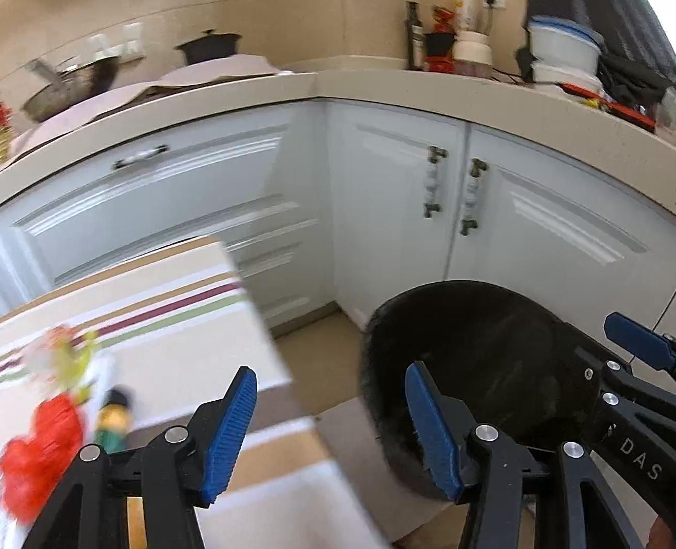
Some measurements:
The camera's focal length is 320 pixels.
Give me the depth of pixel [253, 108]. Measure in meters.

0.585 meters, roughly.

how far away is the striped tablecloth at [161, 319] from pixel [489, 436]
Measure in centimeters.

Roughly 26.6 centimeters in a straight line.

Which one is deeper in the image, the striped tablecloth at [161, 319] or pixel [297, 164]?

Pixel [297, 164] sits farther back.

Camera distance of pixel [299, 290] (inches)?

Roughly 36.6 inches.

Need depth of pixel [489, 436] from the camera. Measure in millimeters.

It's 68 millimeters away.

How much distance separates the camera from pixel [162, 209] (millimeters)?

It's 593 millimeters away.

